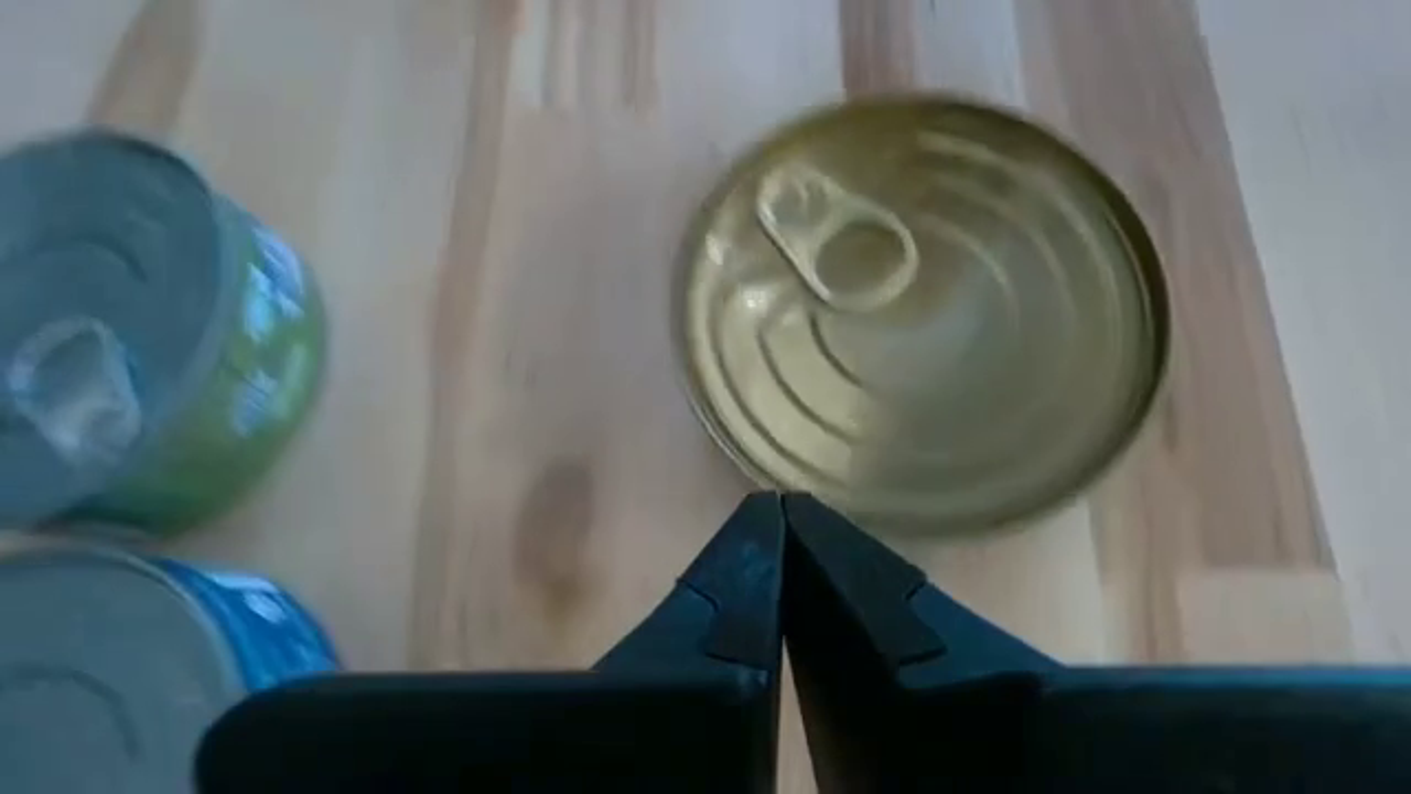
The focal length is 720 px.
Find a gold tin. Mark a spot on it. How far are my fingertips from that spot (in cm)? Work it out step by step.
Where the fingertips would meet: pixel (790, 522), depth ≈ 10.9 cm
Gold tin: pixel (922, 312), depth ≈ 15.9 cm
Ahead = object depth - fingertip depth = 15.9 - 10.9 = 5.0 cm
Right of the fingertips ≈ 3.4 cm
Down from the fingertips ≈ -3.8 cm
Total distance = √(ahead² + right² + down²) = √(5.0² + 3.4² + (-3.8)²) = 7.1 cm
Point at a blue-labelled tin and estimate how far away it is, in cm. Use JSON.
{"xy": [144, 638], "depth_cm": 12.2}
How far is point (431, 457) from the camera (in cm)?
15.9
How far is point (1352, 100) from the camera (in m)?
0.165
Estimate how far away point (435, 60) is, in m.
0.194
